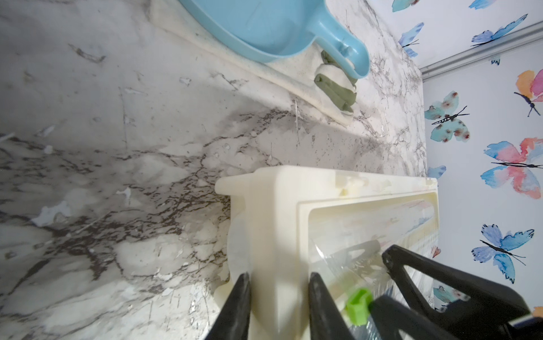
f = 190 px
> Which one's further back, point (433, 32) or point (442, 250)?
point (442, 250)
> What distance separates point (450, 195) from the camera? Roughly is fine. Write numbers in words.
fifty-nine centimetres
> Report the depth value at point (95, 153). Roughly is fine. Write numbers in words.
ten centimetres
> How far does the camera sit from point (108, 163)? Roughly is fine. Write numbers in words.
ten centimetres
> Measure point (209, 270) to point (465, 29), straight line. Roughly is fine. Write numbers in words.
seventy-four centimetres
